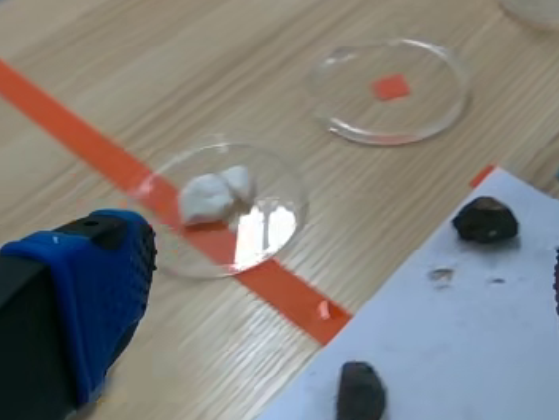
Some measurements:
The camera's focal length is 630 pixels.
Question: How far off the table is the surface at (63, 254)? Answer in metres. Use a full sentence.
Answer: Measured up from the table, the surface at (63, 254) is at 0.171 meters.

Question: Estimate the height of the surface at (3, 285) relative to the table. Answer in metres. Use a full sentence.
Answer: Relative to the table, the height of the surface at (3, 285) is 0.174 meters.

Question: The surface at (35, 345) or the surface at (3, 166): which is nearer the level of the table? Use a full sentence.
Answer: Of the surface at (35, 345) and the surface at (3, 166), the surface at (3, 166) is lower.

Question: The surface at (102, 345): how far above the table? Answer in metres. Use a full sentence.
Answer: Relative to the table, the height of the surface at (102, 345) is 0.151 meters.

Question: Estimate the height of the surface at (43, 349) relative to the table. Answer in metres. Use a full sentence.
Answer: Measured up from the table, the surface at (43, 349) is at 0.162 meters.

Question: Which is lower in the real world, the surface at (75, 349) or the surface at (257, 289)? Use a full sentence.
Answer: The one that's lower is the surface at (257, 289).

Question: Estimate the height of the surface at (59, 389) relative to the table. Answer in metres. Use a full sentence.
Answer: Measured up from the table, the surface at (59, 389) is at 0.153 meters.

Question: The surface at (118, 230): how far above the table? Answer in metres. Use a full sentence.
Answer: The surface at (118, 230) is 0.162 meters above the table.

